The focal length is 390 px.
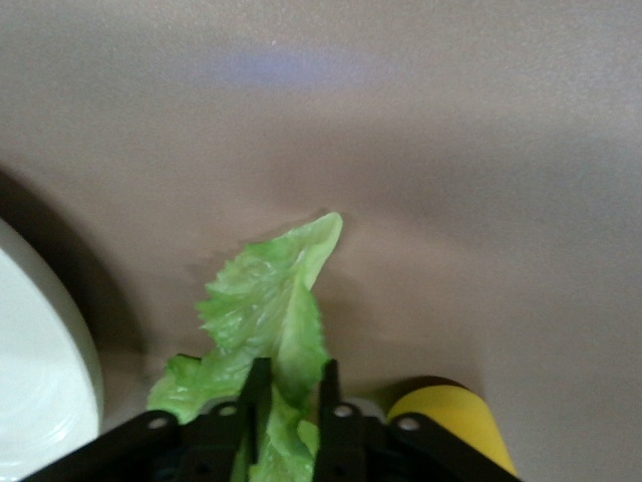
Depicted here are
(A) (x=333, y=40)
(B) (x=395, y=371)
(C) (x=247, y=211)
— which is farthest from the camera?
(B) (x=395, y=371)

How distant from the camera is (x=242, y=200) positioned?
146mm

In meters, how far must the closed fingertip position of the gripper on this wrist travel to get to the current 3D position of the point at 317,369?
0.022

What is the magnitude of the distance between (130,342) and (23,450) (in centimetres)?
8.7

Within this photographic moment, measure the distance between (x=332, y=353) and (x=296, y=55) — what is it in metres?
0.119

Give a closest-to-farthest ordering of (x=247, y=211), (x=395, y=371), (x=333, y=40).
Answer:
(x=333, y=40)
(x=247, y=211)
(x=395, y=371)

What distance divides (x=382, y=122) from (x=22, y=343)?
183 millimetres

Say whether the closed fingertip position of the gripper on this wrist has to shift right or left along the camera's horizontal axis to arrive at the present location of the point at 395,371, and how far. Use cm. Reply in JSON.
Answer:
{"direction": "right", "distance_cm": 4.3}

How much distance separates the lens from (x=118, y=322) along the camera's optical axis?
172mm

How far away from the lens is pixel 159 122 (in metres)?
0.137

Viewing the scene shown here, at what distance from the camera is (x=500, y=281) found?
152 millimetres

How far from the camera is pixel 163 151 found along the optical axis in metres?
0.141

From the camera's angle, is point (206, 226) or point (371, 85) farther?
point (206, 226)

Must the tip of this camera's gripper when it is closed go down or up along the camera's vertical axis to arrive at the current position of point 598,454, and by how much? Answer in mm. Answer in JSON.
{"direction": "down", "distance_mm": 41}

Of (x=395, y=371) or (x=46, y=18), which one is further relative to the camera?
(x=395, y=371)

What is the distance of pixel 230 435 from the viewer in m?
0.107

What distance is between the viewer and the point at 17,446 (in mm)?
194

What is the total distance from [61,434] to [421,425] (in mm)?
175

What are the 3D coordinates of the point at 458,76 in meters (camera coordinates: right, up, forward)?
(0.044, 0.053, 0.124)

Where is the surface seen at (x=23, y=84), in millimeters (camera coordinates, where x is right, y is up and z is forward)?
(-105, 55, 135)

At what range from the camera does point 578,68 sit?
12.1cm

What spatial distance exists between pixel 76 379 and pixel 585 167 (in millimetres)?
223

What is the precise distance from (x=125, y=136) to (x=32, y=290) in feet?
0.206

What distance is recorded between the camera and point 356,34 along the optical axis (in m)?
0.122

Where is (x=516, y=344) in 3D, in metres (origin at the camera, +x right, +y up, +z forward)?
(0.081, -0.043, 0.163)

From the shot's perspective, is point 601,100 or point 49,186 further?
point 49,186

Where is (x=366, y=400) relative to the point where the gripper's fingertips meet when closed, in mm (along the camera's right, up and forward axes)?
(31, -13, 16)
